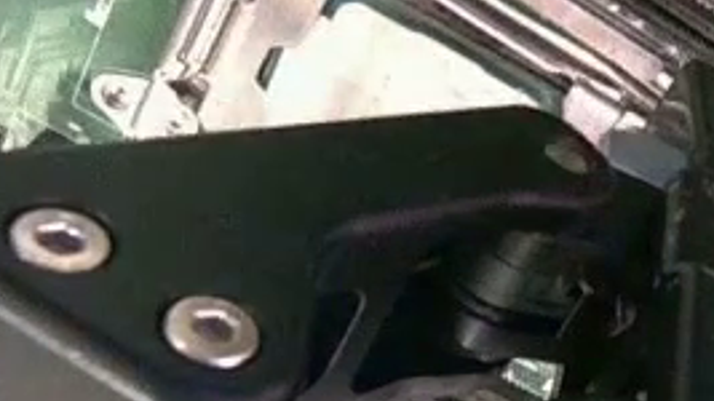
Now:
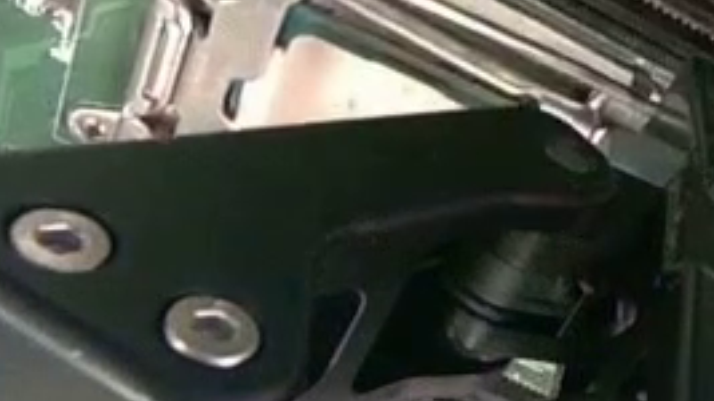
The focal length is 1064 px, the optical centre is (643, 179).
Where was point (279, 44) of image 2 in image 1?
[324, 12]
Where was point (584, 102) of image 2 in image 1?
[612, 88]
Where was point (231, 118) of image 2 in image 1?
[263, 87]
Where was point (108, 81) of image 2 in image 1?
[141, 46]
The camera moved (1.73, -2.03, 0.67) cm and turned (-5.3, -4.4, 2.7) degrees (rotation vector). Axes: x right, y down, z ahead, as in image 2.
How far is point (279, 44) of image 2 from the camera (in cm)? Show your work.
Match in image 1: (324, 12)
Lens distortion: small
With the camera's turn undone = (324, 12) rotated by (5.3, 4.4, -2.7) degrees = (397, -73)
Shift in x = 397 - 279 = 118 px
Pixels from centre = 397 - 643 = -246 px
Depth = (focal length * move right - pixels from centre * move ahead) / shift = (1064 * 1.73 - (-246) * 0.67) / 118 = (1840.72 - (-164.82)) / 118 = 2005.54 / 118 = 17.0 cm
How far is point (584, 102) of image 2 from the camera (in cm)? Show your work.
Match in image 1: (612, 88)
Lens distortion: small
With the camera's turn undone = (612, 88) rotated by (5.3, 4.4, -2.7) degrees = (687, -13)
Shift in y = -13 - 102 = -115 px
Pixels from centre = -13 - 179 = -192 px
Depth = (focal length * move down - pixels from centre * move ahead) / shift = (1064 * (-2.03) - (-192) * 0.67) / (-115) = (-2159.92 - (-128.64)) / (-115) = -2031.28 / (-115) = 17.7 cm
